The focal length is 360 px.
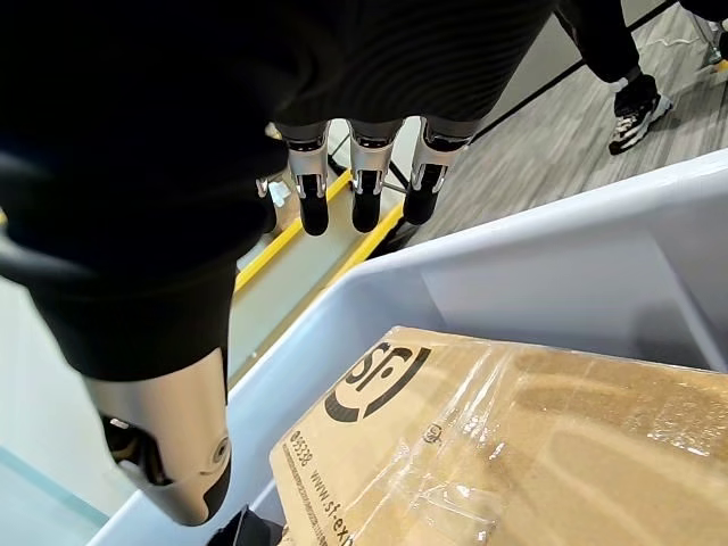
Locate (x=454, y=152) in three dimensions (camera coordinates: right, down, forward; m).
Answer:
(0.040, -0.052, 0.135)

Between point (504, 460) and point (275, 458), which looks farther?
point (275, 458)

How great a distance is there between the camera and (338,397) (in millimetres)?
222

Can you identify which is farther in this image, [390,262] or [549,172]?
[549,172]

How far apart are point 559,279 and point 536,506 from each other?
0.285 feet

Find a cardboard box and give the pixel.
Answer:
(512,444)

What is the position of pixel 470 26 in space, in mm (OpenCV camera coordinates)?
(23, -49, 66)

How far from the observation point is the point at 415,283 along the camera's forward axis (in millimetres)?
227

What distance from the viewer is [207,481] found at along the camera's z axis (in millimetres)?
88

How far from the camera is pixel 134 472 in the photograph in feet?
0.262

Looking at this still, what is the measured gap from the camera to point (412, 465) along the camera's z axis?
0.146 metres

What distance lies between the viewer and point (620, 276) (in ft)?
0.430

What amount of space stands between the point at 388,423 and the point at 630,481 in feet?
0.319

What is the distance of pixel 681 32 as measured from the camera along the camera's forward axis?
124.0cm

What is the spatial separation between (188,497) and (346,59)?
10.2 cm

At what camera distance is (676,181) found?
4.14 inches

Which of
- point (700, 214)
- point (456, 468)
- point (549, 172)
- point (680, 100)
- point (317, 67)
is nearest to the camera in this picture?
point (317, 67)

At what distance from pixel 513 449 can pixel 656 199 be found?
0.091 meters
